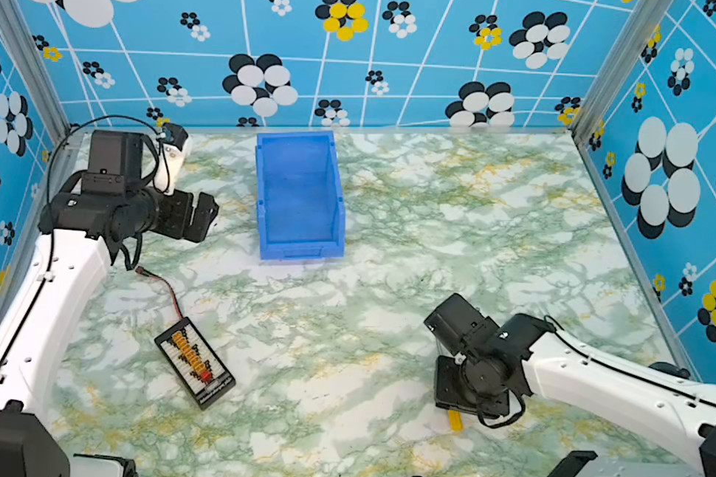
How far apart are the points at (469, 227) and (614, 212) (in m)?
0.339
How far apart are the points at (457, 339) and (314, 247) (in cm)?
33.7
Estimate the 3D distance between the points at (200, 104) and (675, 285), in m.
0.988
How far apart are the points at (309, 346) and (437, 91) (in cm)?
62.3
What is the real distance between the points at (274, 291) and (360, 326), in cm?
16.3
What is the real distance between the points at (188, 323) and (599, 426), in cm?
66.3
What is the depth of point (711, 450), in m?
0.423
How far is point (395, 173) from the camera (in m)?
1.151
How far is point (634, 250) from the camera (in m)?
1.078
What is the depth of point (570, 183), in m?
1.129
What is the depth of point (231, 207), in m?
1.095
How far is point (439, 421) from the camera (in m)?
0.837
